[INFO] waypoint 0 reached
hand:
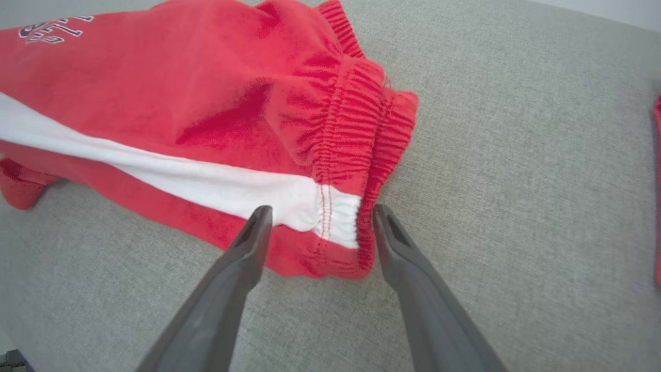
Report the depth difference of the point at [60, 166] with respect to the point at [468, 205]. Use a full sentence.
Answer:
How much farther the point at [60, 166] is than the point at [468, 205] from the camera: 24 millimetres.
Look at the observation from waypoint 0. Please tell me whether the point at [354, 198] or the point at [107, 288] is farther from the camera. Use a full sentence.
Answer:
Out of the point at [354, 198] and the point at [107, 288], the one further from the camera is the point at [107, 288].
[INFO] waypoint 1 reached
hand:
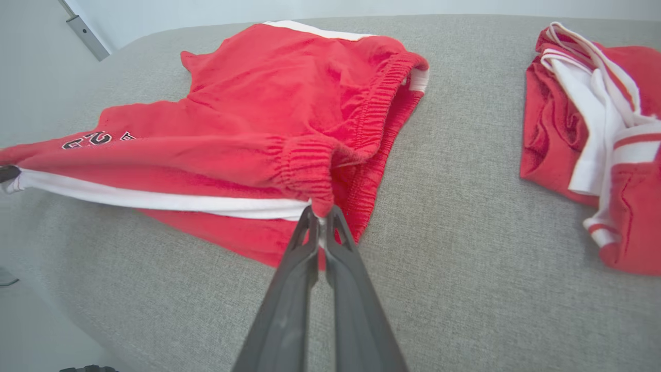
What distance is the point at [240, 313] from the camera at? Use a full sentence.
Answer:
The point at [240, 313] sits 156 millimetres from the camera.
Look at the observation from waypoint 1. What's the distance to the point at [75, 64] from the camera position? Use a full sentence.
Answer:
The point at [75, 64] is at a depth of 772 millimetres.
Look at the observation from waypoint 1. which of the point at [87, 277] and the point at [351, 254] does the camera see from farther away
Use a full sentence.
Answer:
Between the point at [351, 254] and the point at [87, 277], the one that lies farther from the camera is the point at [87, 277].
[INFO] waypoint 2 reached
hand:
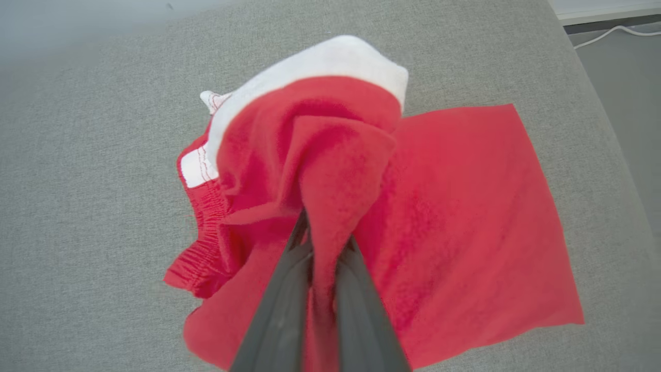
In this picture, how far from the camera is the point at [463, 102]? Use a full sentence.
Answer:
In camera coordinates, the point at [463, 102] has a depth of 215 millimetres.
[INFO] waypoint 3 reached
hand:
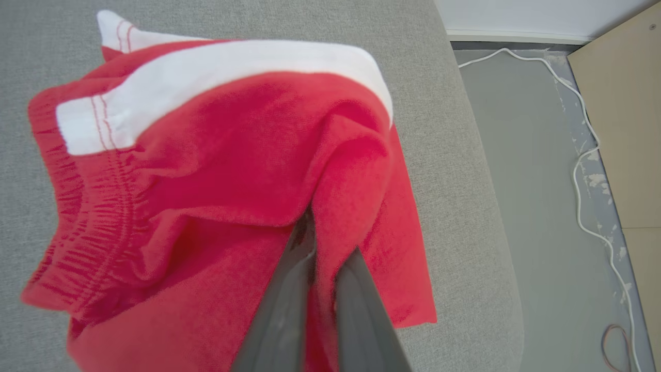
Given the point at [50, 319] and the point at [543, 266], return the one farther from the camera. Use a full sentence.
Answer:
Between the point at [543, 266] and the point at [50, 319], the one that lies farther from the camera is the point at [543, 266].
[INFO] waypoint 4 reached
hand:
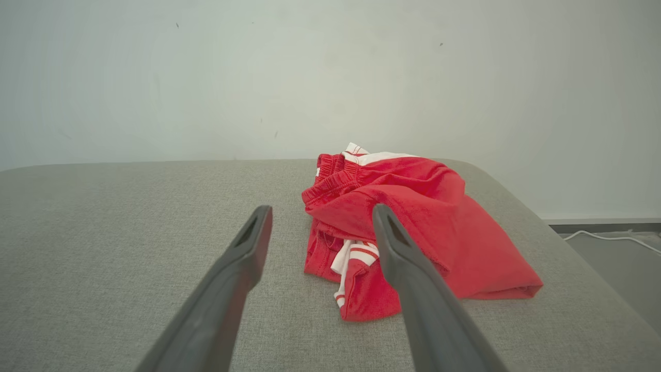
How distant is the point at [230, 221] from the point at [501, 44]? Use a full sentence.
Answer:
Between the point at [501, 44] and the point at [230, 221], the distance is 649 millimetres.
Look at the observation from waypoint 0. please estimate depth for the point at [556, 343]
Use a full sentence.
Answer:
The range from the camera to the point at [556, 343] is 92 millimetres.
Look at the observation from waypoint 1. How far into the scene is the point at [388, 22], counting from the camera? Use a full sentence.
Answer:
The camera's distance to the point at [388, 22] comes out to 317 millimetres.
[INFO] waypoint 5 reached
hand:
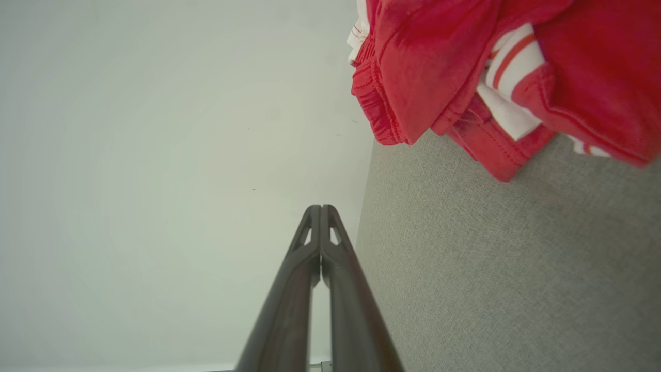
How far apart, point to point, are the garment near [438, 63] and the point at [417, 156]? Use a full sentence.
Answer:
A string stretched from the garment near [438, 63] to the point at [417, 156] would measure 135 millimetres.
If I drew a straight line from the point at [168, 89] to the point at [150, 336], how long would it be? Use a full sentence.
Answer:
The 3D distance between the point at [168, 89] and the point at [150, 336] comes to 910 millimetres.
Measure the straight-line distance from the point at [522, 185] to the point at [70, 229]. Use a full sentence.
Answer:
The Euclidean distance from the point at [522, 185] to the point at [70, 229] measures 924 millimetres.
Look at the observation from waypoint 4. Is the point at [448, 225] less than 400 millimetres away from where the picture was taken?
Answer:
Yep.
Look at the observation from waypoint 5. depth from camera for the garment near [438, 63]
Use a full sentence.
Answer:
The garment near [438, 63] is at a depth of 114 millimetres.
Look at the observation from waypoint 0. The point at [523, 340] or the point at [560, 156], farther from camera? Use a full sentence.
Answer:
Of the two, the point at [523, 340] and the point at [560, 156], the farther is the point at [560, 156].
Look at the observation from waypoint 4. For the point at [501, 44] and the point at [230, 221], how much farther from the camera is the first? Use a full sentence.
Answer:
Compared with the point at [230, 221], the point at [501, 44] is farther from the lens by 230 millimetres.
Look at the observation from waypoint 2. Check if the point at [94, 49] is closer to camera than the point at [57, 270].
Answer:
Nope.
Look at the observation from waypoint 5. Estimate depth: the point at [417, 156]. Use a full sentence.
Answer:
The distance from the camera to the point at [417, 156] is 242 millimetres.
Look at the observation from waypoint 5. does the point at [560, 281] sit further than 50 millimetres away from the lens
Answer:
Yep.
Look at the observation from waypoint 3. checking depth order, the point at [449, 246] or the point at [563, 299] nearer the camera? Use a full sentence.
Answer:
Of the point at [563, 299] and the point at [449, 246], the one nearer the lens is the point at [449, 246].
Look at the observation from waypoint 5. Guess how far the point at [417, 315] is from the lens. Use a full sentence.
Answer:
The depth of the point at [417, 315] is 236 millimetres.
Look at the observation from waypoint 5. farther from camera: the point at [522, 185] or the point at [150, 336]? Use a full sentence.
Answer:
Of the point at [522, 185] and the point at [150, 336], the one farther from the camera is the point at [150, 336].
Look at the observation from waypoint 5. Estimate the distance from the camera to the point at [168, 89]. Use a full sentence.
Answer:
Along the camera's viewing axis, the point at [168, 89] is 502 millimetres out.
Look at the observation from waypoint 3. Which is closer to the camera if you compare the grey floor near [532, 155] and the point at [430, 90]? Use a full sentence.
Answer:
For the grey floor near [532, 155] versus the point at [430, 90], closer to the camera is the point at [430, 90].
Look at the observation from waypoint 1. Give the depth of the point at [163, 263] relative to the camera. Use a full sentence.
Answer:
The picture puts the point at [163, 263] at a depth of 182 millimetres.
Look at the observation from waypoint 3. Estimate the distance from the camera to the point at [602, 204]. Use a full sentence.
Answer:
By my estimate, the point at [602, 204] is 684 millimetres from the camera.
